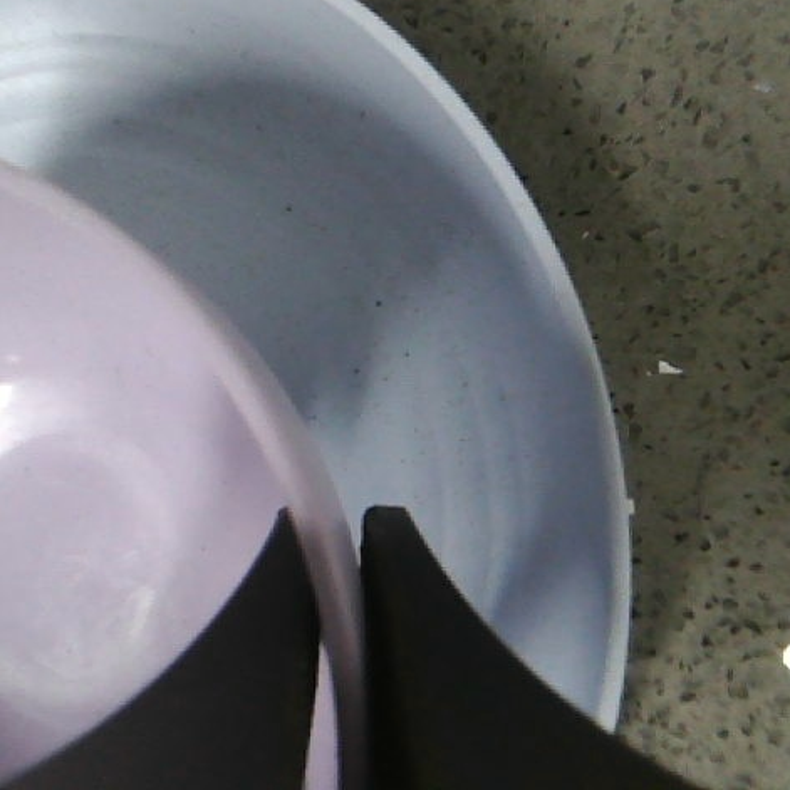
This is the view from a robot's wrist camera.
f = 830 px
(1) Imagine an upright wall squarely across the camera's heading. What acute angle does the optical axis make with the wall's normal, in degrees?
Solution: 82 deg.
